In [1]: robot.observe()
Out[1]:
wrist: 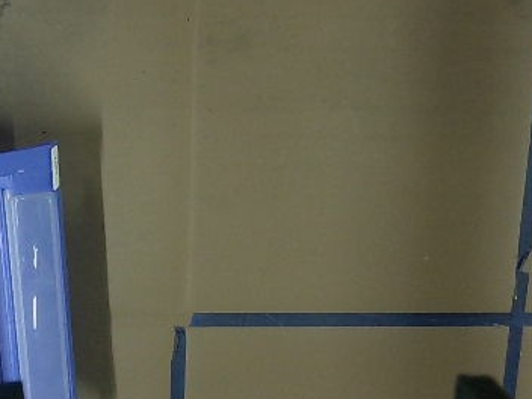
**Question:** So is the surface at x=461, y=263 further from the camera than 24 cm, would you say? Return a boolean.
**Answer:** true

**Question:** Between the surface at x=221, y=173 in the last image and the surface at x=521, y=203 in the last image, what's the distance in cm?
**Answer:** 20.8

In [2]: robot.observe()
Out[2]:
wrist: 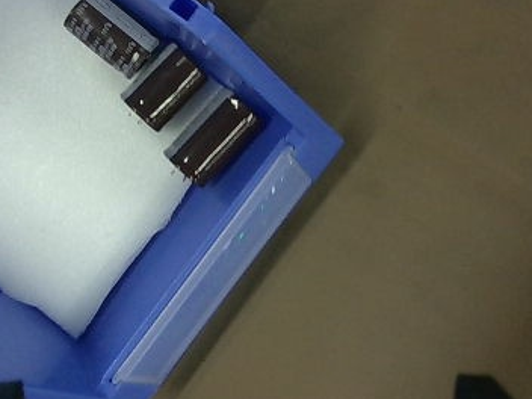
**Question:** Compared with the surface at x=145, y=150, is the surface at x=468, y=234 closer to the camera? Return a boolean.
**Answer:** false

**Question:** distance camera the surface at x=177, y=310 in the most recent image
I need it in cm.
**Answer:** 34.3

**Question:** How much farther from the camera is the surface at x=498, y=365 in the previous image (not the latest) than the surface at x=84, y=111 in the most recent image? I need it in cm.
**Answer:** 14.3

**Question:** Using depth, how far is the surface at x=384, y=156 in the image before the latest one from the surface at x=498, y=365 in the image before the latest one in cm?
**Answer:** 17.7

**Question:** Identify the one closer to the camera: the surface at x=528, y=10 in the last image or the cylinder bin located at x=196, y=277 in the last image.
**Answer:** cylinder bin located at x=196, y=277 in the last image

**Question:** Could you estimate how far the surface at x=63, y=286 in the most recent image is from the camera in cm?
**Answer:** 40.2

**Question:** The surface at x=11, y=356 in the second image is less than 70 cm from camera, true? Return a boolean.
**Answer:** true

